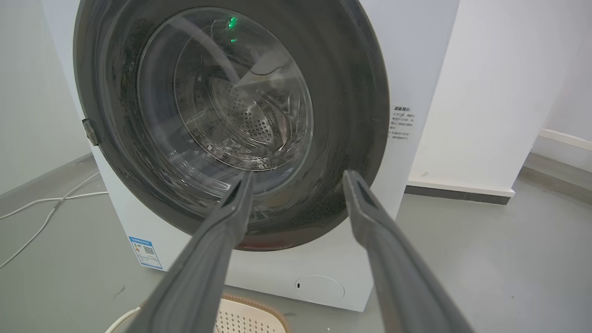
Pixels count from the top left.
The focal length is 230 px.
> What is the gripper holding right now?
The gripper doesn't appear to be holding anything.
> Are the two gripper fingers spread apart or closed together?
The two gripper fingers are spread apart.
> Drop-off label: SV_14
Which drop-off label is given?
The drop-off label given is SV_14.
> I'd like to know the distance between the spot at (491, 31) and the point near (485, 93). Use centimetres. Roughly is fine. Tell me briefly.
Roughly 19 centimetres.
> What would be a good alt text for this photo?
A robot gripper faces a white front-loading machine with a dark round door, standing on a grey floor.
